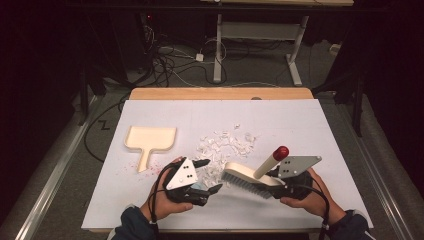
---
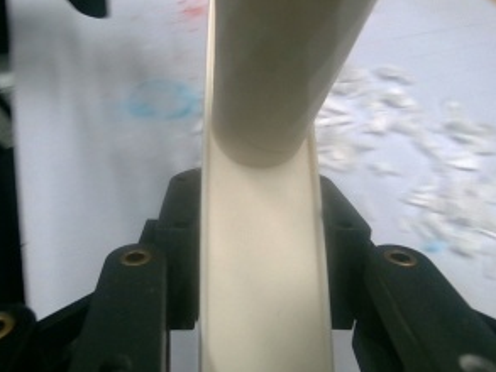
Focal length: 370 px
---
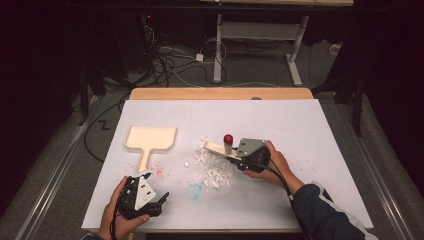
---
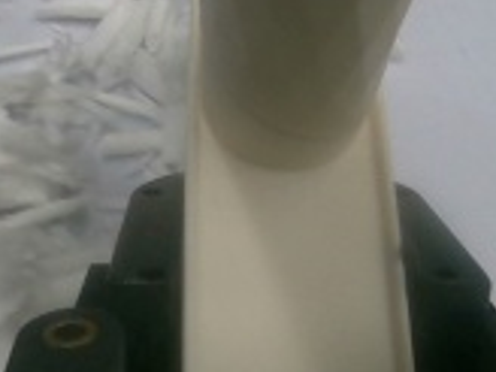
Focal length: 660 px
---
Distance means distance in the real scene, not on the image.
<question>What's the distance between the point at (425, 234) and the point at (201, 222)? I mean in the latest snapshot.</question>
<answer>About 3.1 centimeters.</answer>
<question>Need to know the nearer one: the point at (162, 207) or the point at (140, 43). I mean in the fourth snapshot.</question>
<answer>The point at (162, 207).</answer>
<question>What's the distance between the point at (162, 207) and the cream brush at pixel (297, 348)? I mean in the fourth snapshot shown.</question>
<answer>About 3.2 centimeters.</answer>
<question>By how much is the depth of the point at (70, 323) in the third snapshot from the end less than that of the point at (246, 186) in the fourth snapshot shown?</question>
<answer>2.6 centimeters.</answer>
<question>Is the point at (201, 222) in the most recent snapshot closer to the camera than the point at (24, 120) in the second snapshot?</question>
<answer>Yep.</answer>
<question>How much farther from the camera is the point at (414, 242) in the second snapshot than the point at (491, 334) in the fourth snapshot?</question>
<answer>15.7 centimeters.</answer>
